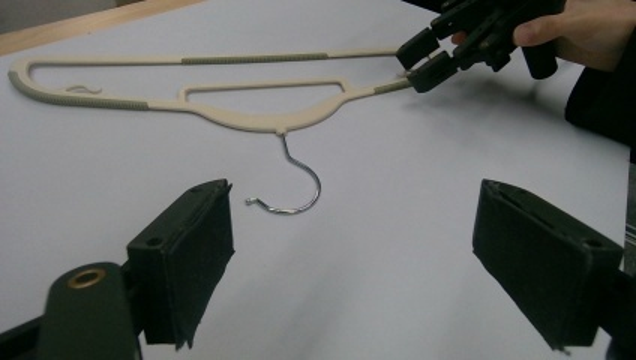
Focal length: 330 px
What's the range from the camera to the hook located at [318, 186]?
0.227 meters
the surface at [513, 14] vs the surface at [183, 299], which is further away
the surface at [513, 14]
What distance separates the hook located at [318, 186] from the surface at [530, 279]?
0.159 meters
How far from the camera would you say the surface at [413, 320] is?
0.171 meters
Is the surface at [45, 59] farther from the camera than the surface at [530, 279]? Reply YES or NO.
YES
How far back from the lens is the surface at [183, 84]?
0.291 meters
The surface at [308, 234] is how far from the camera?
0.200 meters
